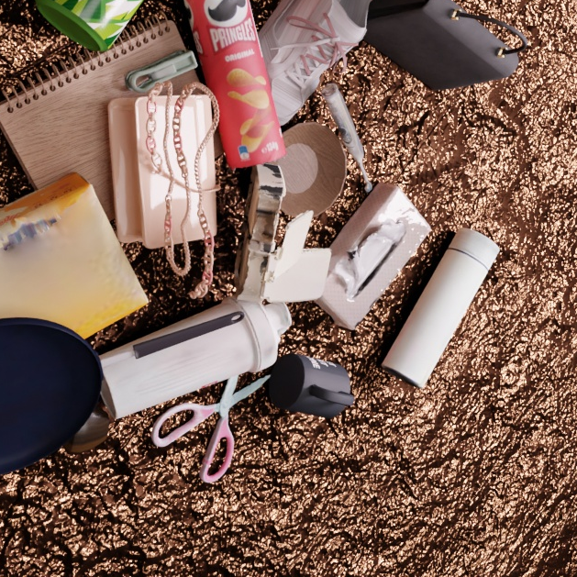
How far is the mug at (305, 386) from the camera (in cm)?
105.8
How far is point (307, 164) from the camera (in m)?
1.007
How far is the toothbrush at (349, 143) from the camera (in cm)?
103.6
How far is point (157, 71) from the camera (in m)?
0.861
